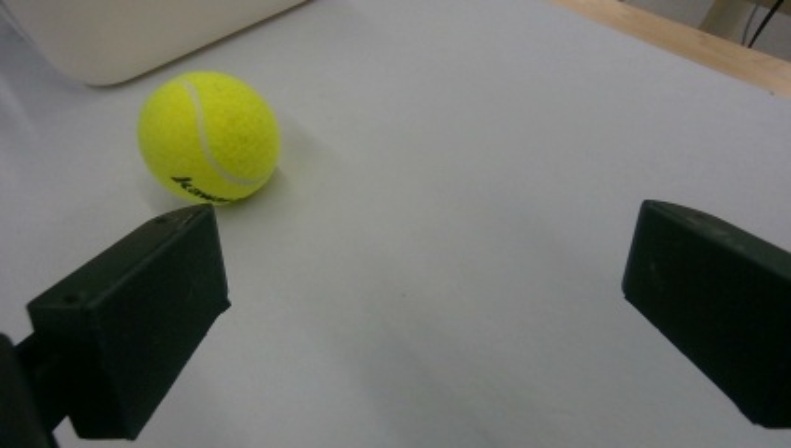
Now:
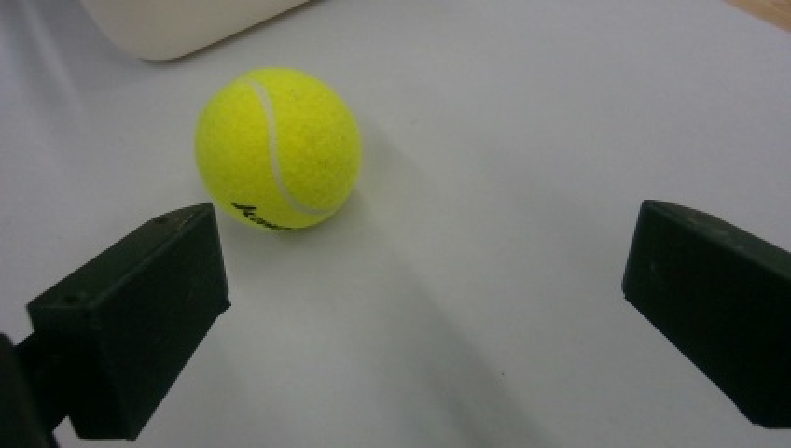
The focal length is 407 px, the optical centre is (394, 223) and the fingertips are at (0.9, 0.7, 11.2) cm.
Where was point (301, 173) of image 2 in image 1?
[225, 147]
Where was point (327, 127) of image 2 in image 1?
[245, 112]
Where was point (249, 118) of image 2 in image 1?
[179, 106]
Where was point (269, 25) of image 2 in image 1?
[202, 52]
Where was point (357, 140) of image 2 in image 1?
[273, 124]
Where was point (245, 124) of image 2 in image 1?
[177, 110]
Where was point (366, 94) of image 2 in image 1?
[289, 100]
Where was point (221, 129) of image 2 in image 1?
[157, 116]
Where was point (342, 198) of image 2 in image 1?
[265, 171]
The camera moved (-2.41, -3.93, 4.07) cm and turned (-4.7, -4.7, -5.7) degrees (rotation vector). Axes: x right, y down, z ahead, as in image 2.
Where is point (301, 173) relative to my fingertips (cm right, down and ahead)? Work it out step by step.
In image 1: (225, 147)
Lens distortion: small
Corrected for the turn = (225, 147) rotated by (4.7, 4.7, 5.7) degrees = (270, 100)
Parallax in y = 100 - 173 = -73 px
Pixels from centre = 100 - 223 = -123 px
Depth = (focal length * move down - pixels from centre * move ahead) / parallax = (407 * (-3.93) - (-123) * 4.07) / (-73) = (-1599.51 - (-500.61)) / (-73) = -1098.9 / (-73) = 15.1 cm
Right of the camera = (x - centre x) * depth / focal length = (301 - 394) * 15.1 / 407 = -3.5 cm
Down from the camera = (y - centre y) * depth / focal length = (173 - 223) * 15.1 / 407 = -1.9 cm
Offset = (right, down, depth) - fingertips = (-3.5, -1.9, 15.1) - (0.9, 0.7, 11.2) = (-4.4, -2.6, 3.9) cm
If I closed now, would that point be between the fingertips? no
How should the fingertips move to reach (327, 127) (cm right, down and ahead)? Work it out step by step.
In image 1: (245, 112)
Lens distortion: small
Corrected for the turn = (245, 112) rotated by (4.7, 4.7, 5.7) degrees = (292, 66)
Parallax in y = 66 - 127 = -61 px
Pixels from centre = 66 - 223 = -157 px
Depth = (focal length * move down - pixels from centre * move ahead) / parallax = (407 * (-3.93) - (-157) * 4.07) / (-61) = (-1599.51 - (-638.99)) / (-61) = -960.52 / (-61) = 15.7 cm
Right of the camera = (x - centre x) * depth / focal length = (327 - 394) * 15.7 / 407 = -2.6 cm
Down from the camera = (y - centre y) * depth / focal length = (127 - 223) * 15.7 / 407 = -3.7 cm
Offset = (right, down, depth) - fingertips = (-2.6, -3.7, 15.7) - (0.9, 0.7, 11.2) = (-3.5, -4.4, 4.5) cm
If I closed now, would that point be between the fingertips? no
